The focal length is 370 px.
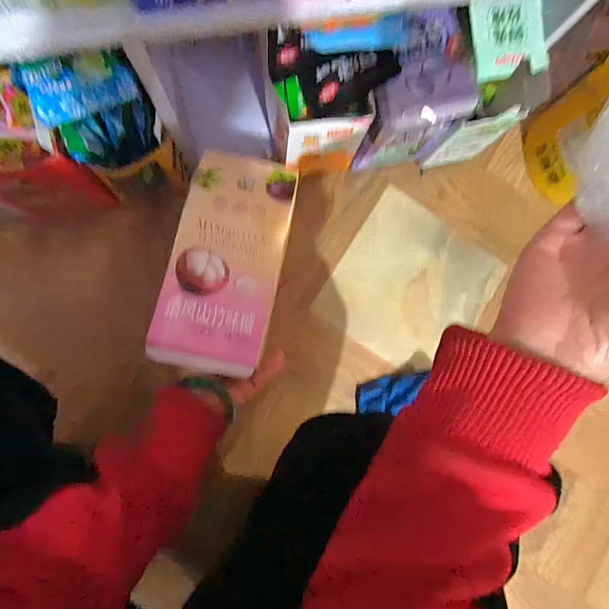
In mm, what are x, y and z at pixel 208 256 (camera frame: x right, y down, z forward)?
(-105, -53, 411)

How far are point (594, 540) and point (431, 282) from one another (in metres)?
0.539

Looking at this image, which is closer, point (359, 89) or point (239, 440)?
point (359, 89)

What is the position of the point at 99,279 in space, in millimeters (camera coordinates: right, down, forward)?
(-328, -41, 606)

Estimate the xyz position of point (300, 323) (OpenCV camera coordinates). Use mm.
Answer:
(-7, 32, 614)

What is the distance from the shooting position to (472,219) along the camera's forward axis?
2.124 ft

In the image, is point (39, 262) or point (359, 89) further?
point (39, 262)

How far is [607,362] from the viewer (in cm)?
18.2

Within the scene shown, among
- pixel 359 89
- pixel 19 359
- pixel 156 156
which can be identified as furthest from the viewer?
pixel 19 359

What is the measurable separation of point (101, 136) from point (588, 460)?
36.02 inches

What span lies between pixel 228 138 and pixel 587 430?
31.98 inches

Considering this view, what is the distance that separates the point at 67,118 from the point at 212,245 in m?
0.197

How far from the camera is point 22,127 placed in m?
0.415

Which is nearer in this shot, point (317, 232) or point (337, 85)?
point (337, 85)

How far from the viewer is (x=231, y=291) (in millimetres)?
409

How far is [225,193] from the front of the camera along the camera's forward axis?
43.0 centimetres

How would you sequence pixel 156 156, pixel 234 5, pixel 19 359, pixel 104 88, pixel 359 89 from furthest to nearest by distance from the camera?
pixel 19 359 → pixel 156 156 → pixel 359 89 → pixel 104 88 → pixel 234 5

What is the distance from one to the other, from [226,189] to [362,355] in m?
0.356

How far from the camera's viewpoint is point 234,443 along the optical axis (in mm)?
581

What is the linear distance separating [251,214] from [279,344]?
0.246 m

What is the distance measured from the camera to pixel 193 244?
0.410 meters

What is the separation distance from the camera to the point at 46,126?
396 millimetres

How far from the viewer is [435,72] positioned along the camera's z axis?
0.458 m
